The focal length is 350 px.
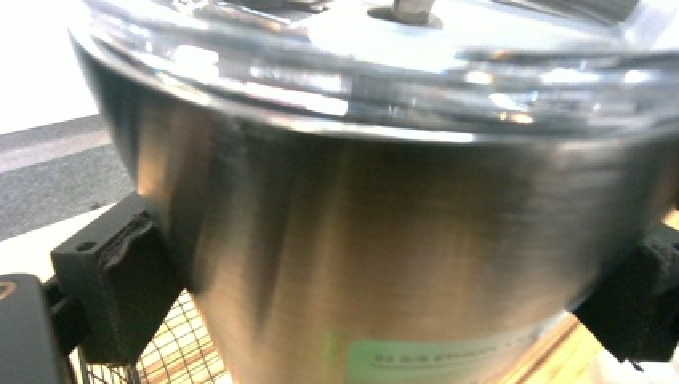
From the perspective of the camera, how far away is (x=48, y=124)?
1.382 m

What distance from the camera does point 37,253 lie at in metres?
0.319

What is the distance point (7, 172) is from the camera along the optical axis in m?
1.255

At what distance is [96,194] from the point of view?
3.959ft

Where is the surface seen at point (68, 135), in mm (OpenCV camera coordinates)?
(-1129, -237, 1433)

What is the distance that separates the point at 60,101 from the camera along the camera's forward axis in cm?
139.8

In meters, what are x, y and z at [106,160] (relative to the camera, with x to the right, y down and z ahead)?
(-0.903, -0.122, 1.337)

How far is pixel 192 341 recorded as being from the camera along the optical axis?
0.266 m

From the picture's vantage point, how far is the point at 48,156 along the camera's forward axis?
1338mm

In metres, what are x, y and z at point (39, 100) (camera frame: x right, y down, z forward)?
(-1.177, -0.362, 1.351)

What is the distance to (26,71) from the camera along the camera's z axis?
1295 mm

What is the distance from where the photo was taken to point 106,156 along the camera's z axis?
1358 mm
